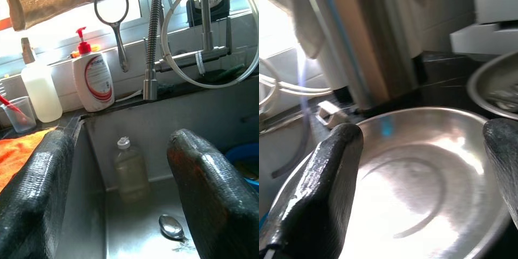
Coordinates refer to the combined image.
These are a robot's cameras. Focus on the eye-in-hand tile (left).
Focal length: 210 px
required jaw opening for the spoon near (171,226): 4.1 cm
camera range to the spoon near (171,226): 43.9 cm
the spoon near (171,226) span: 6.0 cm
